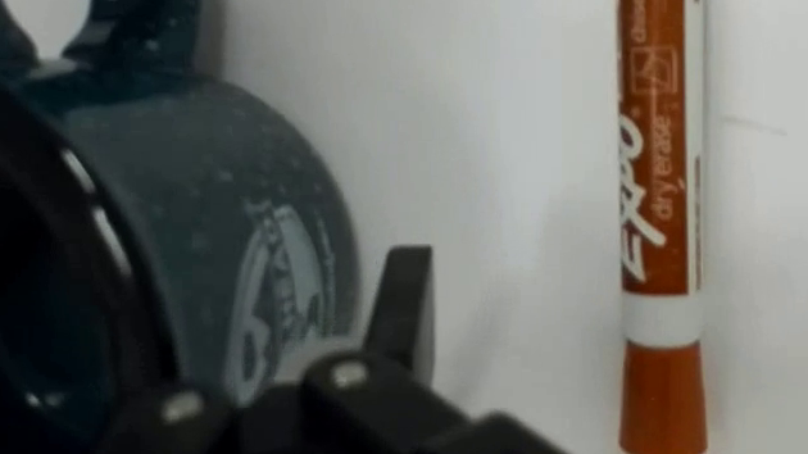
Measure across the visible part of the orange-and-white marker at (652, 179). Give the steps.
Physical size ≈ 1.6 cm
Edge pixels: (620, 179), (702, 179)
Apparent size = 702 − 620 = 82 px
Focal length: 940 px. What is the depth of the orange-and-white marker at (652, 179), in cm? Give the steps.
Depth = focal length × physical size / apparent size = 940 × 1.6 / 82 = 18.3 cm
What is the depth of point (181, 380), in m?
0.112
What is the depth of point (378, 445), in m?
0.100
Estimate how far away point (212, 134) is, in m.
0.150
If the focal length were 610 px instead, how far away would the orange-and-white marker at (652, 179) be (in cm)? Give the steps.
Depth = focal length × physical size / apparent size = 610 × 1.6 / 82 = 11.9 cm
